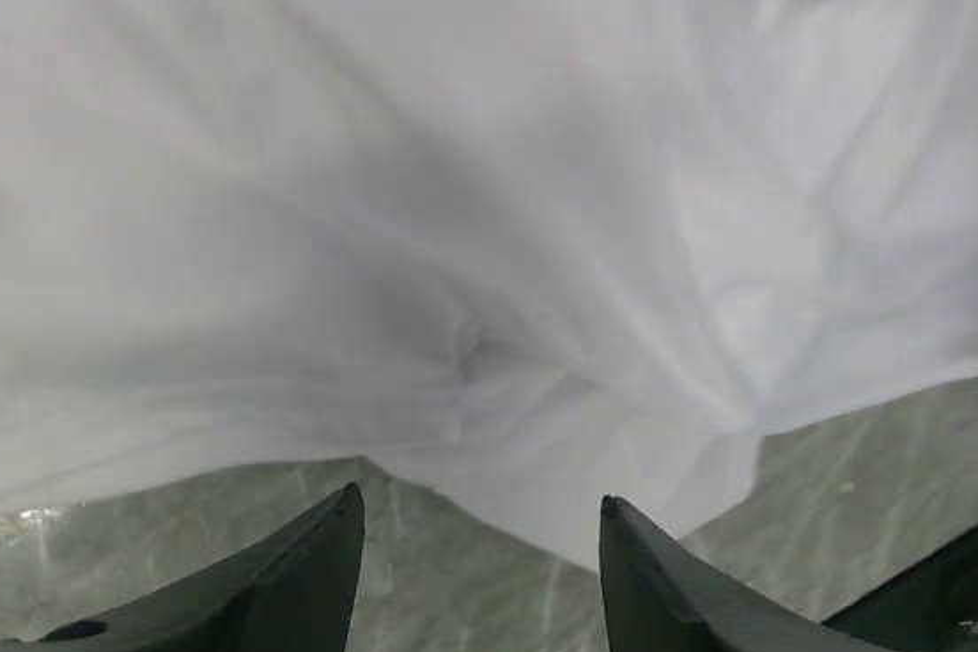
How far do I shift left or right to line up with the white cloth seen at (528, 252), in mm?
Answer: Right: 12 millimetres.
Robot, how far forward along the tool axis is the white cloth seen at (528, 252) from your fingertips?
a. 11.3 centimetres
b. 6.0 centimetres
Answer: a. 11.3 centimetres
